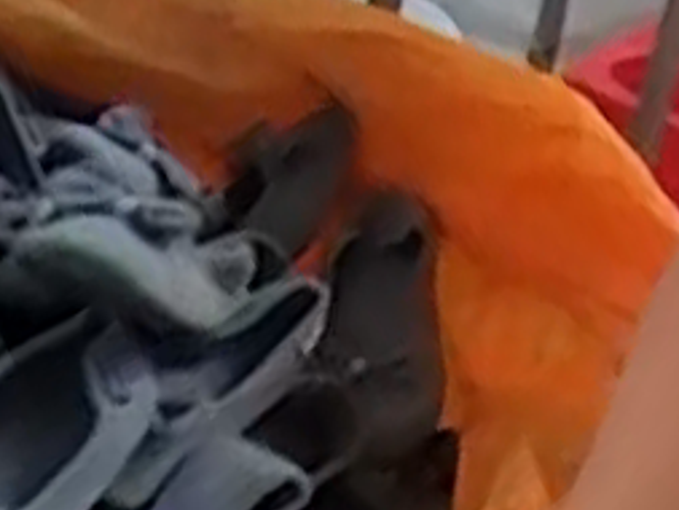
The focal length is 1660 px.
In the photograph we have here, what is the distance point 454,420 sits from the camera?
3.657 feet

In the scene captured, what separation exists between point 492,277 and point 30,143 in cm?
33.0

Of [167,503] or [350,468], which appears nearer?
[167,503]

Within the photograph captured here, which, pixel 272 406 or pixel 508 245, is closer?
pixel 272 406

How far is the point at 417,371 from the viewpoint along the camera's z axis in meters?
1.10

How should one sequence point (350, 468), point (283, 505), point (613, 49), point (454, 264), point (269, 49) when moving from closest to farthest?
1. point (283, 505)
2. point (350, 468)
3. point (454, 264)
4. point (269, 49)
5. point (613, 49)

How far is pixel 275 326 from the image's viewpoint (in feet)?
3.23

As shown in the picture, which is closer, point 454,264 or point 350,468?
point 350,468

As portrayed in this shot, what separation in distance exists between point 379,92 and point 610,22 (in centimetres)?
37.8

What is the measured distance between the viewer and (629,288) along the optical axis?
1.01 metres

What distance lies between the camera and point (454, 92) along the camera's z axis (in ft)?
4.01

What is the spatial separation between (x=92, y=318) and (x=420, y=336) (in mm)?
348

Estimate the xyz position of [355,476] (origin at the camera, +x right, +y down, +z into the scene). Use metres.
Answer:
(0.010, 0.141, 1.059)

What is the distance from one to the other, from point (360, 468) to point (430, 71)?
34.0 cm

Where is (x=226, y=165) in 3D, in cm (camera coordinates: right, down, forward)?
(-8.2, -6.5, 120.0)

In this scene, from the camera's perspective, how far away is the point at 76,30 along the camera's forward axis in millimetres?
1375

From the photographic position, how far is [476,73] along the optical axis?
3.947 feet

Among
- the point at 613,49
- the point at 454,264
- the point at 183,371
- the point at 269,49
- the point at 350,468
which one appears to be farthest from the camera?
the point at 613,49

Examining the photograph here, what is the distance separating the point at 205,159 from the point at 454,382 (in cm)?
25.2

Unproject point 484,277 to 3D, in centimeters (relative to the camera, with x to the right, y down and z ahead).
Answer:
(10.0, 1.6, 115.9)

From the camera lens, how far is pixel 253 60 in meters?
1.27

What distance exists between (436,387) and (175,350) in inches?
9.20

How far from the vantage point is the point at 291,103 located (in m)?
1.27
